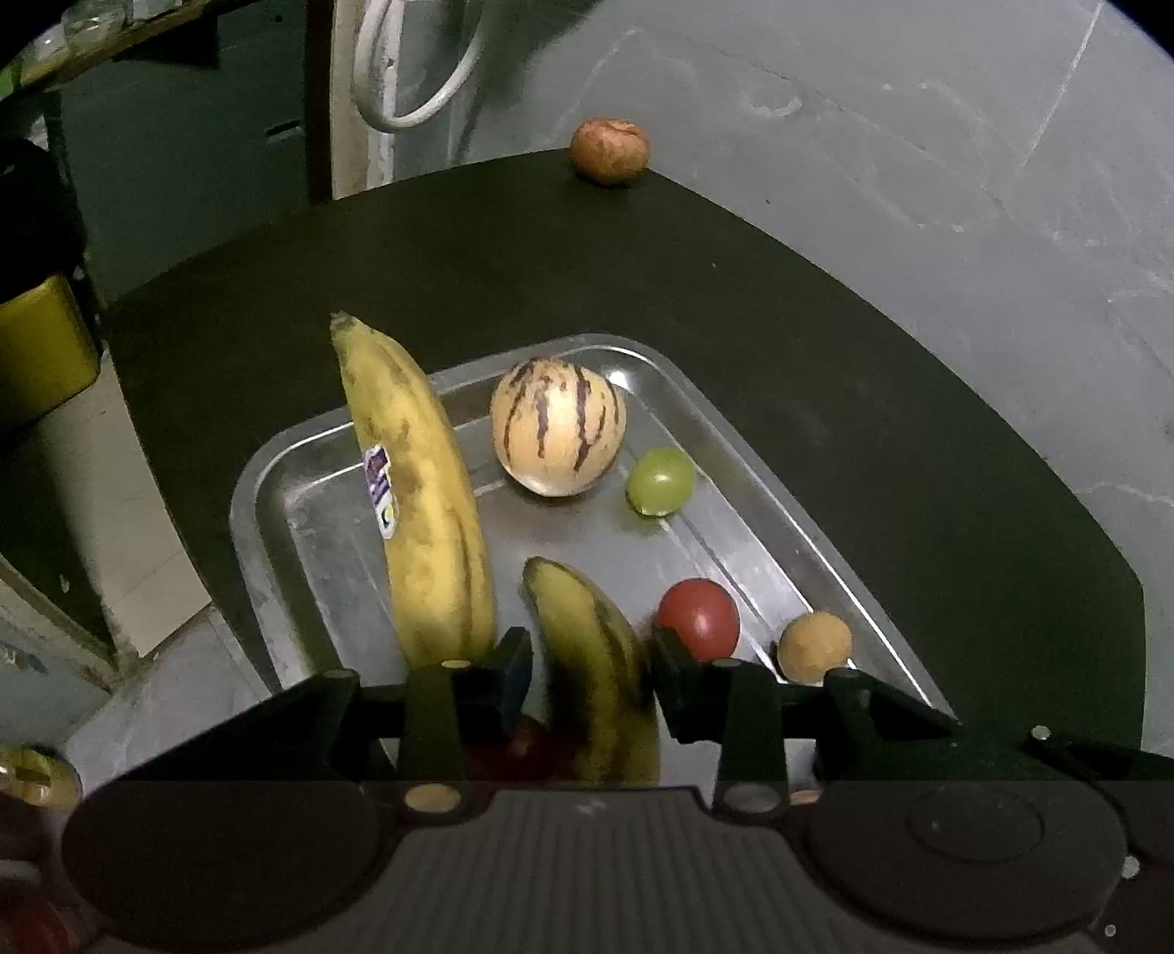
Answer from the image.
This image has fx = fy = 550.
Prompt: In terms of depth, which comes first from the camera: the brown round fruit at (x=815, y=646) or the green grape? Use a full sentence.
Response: In the depth comparison of the brown round fruit at (x=815, y=646) and the green grape, the closer one is the brown round fruit.

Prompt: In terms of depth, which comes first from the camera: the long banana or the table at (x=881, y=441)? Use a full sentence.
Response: In the depth comparison of the long banana and the table, the closer one is the long banana.

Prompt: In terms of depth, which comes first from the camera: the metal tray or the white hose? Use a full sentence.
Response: In the depth comparison of the metal tray and the white hose, the closer one is the metal tray.

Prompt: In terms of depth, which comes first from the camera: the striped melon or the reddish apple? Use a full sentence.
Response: In the depth comparison of the striped melon and the reddish apple, the closer one is the striped melon.

